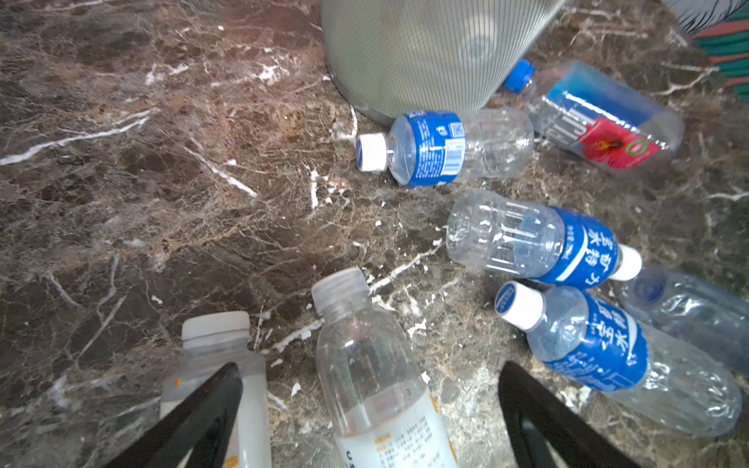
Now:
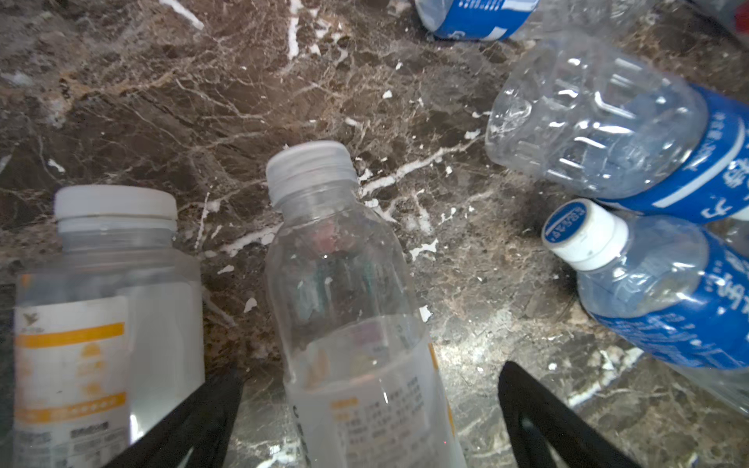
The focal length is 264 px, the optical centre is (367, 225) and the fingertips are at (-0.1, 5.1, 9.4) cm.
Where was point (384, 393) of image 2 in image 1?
[406, 428]
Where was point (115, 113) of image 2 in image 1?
[199, 258]
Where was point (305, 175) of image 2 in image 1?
[338, 292]
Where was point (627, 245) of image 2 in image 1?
[544, 309]
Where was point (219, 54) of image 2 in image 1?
[267, 210]
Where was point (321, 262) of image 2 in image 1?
[350, 349]
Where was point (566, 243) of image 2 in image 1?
[506, 313]
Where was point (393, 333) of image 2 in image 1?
[405, 395]
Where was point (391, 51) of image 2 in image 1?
[377, 195]
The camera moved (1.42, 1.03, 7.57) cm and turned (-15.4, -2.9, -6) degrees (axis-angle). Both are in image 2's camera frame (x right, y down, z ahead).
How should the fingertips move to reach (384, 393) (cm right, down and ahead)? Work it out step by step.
Same point in image 1: (406, 428)
Lens distortion: small, but non-square pixels can throw off triangulation
Depth by eye ~ 9.0 cm
Right of the camera ~ 0.6 cm
Down from the camera ~ 5.4 cm
From the fingertips = (right, down, depth) - fingertips = (0.6, 5.4, 9.0) - (-0.1, 5.1, 9.4) = (0.7, 0.3, -0.4) cm
Between the fingers? yes
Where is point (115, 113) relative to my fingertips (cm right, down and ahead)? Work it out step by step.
Same point in image 1: (199, 258)
Lens distortion: small
With the camera's turn undone = (199, 258) rotated by (15.4, 2.9, 6) degrees = (217, 170)
Parallax in x = 217 - 115 = 102 px
Pixels from centre = 217 - 367 = -150 px
Depth = (focal length * move right - pixels from centre * move ahead) / parallax = (264 * 1.42 - (-150) * 7.57) / 102 = (374.88 - (-1135.5)) / 102 = 1510.38 / 102 = 14.8 cm
Right of the camera ~ -14.1 cm
Down from the camera ~ -5.9 cm
From the fingertips = (right, down, depth) - fingertips = (-14.1, -5.9, 14.8) - (-0.1, 5.1, 9.4) = (-14.0, -11.0, 5.4) cm
Between the fingers? no
